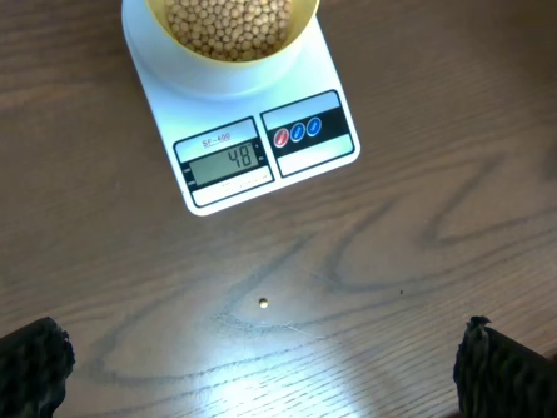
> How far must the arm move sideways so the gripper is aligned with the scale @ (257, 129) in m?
0.008 m to the left
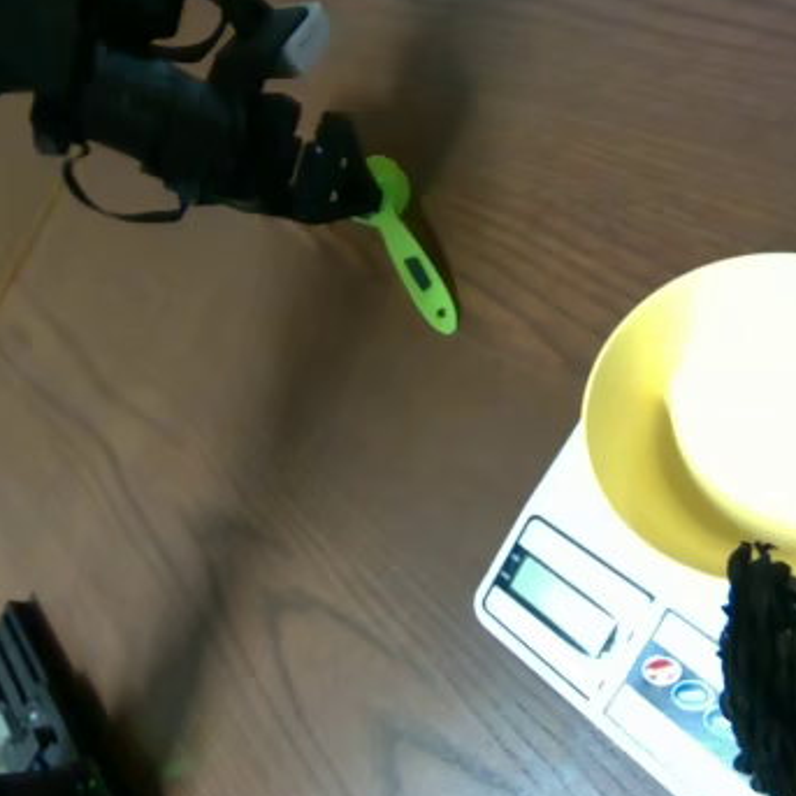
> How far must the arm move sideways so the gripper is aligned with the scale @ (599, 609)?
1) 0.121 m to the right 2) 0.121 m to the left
1)
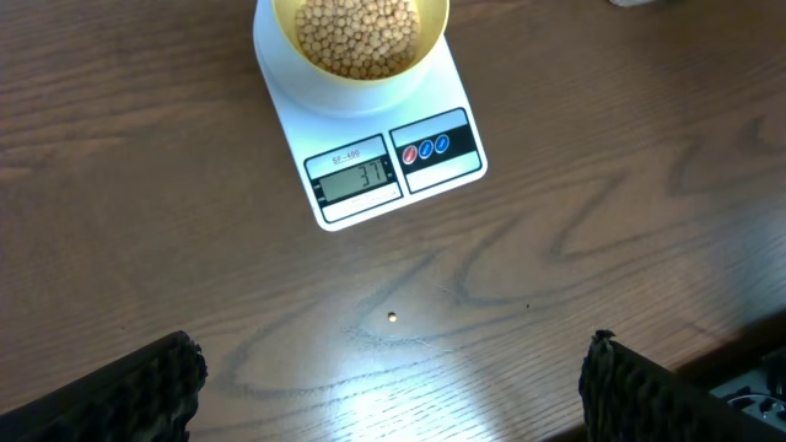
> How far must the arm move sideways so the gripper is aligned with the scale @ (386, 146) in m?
0.008 m to the left
